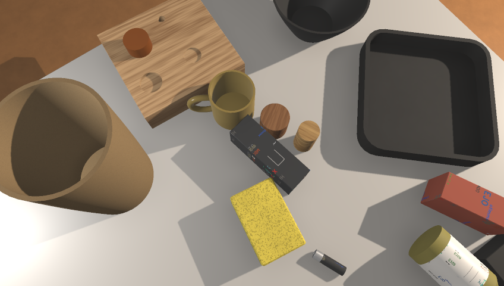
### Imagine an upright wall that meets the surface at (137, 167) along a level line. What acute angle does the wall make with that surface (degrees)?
3 deg

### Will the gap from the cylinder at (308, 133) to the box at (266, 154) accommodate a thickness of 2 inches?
no

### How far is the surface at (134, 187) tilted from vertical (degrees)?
3 deg

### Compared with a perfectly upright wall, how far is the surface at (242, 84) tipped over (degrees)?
0 deg

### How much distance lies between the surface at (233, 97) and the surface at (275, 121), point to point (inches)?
4 inches

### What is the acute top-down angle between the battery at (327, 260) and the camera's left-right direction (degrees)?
31 deg

